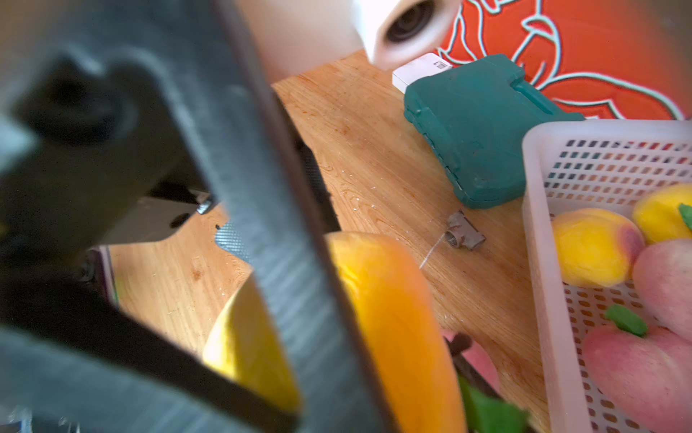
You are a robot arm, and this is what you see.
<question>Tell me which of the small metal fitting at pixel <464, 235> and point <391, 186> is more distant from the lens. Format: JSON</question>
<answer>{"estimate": "point <391, 186>"}</answer>
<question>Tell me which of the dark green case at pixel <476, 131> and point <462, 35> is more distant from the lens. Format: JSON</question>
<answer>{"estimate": "point <462, 35>"}</answer>
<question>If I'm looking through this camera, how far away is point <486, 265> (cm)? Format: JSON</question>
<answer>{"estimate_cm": 31.3}</answer>
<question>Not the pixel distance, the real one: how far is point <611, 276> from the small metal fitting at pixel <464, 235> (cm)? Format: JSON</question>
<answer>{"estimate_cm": 13.1}</answer>
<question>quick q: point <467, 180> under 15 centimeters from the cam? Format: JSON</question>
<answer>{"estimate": false}</answer>
